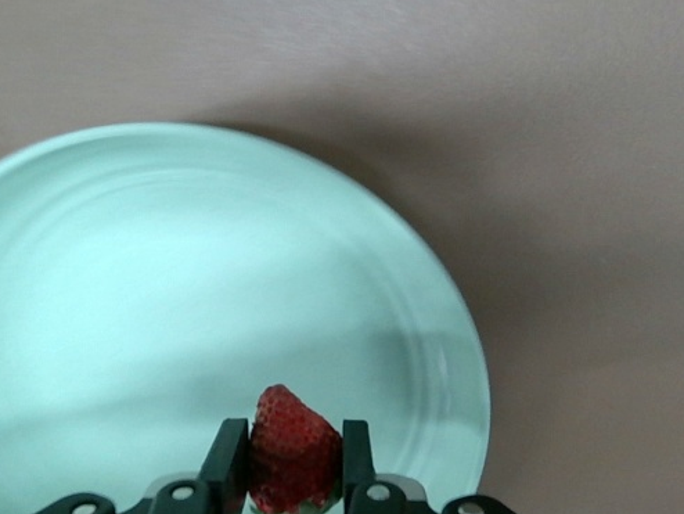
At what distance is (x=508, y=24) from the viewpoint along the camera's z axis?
162mm

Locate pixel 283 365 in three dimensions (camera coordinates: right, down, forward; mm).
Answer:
(-21, 39, 192)

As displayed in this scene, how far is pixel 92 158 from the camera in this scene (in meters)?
0.158

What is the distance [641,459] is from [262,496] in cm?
15.0

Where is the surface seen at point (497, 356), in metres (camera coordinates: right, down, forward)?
(0.056, 0.036, 0.197)

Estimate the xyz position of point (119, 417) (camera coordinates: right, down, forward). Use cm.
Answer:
(-8.3, 6.0, 19.9)

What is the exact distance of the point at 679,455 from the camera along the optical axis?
0.207 m

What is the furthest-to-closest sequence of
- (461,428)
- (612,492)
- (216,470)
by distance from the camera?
(612,492)
(461,428)
(216,470)

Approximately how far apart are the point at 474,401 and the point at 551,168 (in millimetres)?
80

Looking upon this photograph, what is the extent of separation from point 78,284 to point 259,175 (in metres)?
0.077

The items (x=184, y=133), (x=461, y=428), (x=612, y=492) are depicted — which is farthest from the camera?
(x=612, y=492)

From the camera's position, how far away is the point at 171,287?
18.5 cm

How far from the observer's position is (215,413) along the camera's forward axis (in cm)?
19.8

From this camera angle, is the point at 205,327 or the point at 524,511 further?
the point at 524,511

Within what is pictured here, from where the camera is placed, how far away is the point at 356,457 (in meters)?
0.138

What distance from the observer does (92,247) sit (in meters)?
0.179

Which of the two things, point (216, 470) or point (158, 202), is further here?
point (158, 202)

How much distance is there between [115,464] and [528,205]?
0.589 ft

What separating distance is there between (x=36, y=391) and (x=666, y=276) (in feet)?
0.746

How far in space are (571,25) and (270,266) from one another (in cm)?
12.0

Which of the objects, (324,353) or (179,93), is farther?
(324,353)

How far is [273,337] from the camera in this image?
18.9cm

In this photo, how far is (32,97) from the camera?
0.170 m
